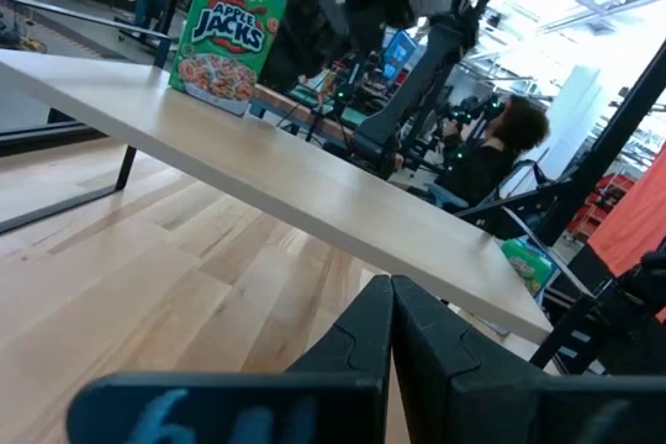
**Question:** How close are the fingertips to the green cereal box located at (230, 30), distance-wise in millimeters?
**Answer:** 333 mm

